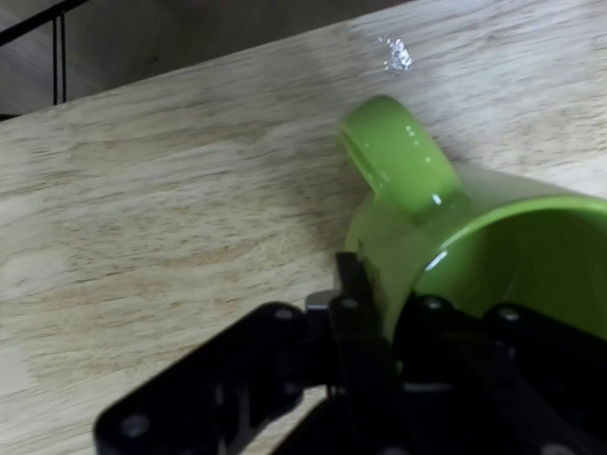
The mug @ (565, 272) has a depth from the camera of 0.191 m.
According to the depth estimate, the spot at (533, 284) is 0.209 m from the camera.
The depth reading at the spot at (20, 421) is 0.254 m.
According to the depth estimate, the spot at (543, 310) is 0.203 m from the camera.
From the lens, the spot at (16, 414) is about 0.253 m away.
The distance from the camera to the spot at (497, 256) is 0.216 m.
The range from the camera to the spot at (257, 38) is 0.924 m.
